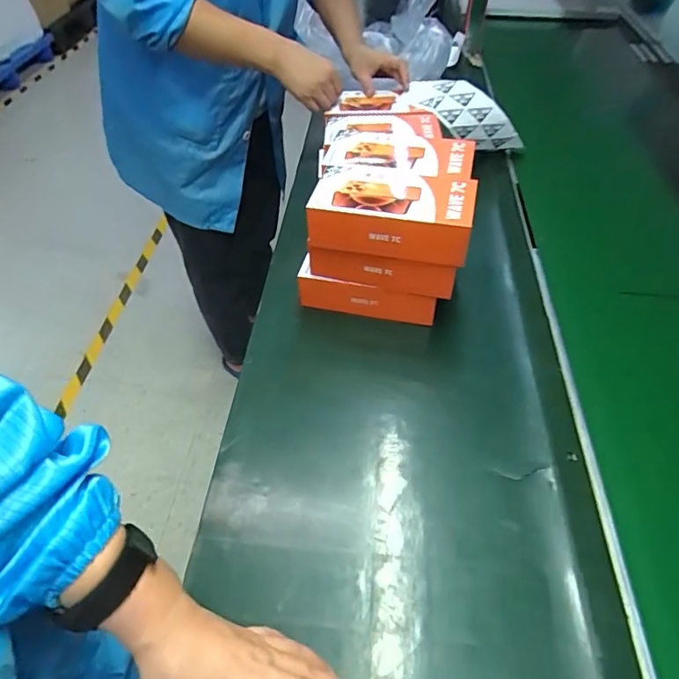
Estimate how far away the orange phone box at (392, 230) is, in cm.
57.1
